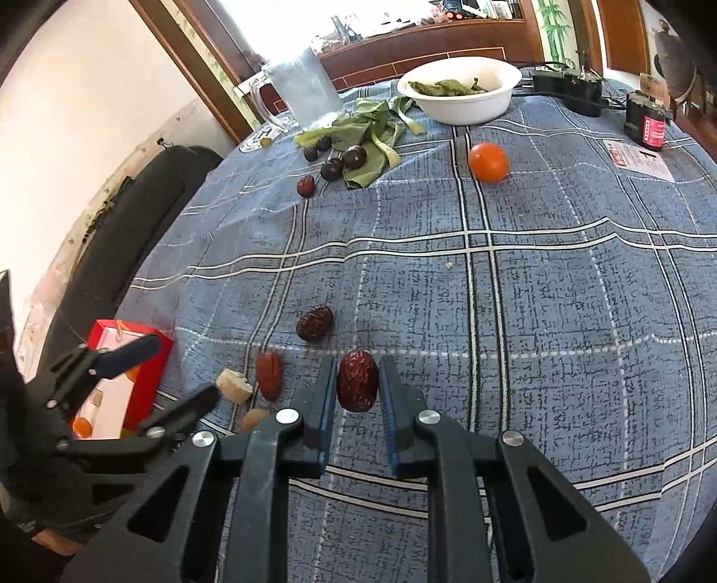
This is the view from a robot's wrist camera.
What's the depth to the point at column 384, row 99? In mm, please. About 344 mm.
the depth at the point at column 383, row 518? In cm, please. 9.9 cm, roughly.
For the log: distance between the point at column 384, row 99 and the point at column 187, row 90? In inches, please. I get 58.7 in.
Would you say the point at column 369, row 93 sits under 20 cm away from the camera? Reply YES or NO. NO
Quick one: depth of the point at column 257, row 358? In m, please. Estimated at 0.166 m.
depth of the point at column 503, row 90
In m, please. Roughly 0.179 m.
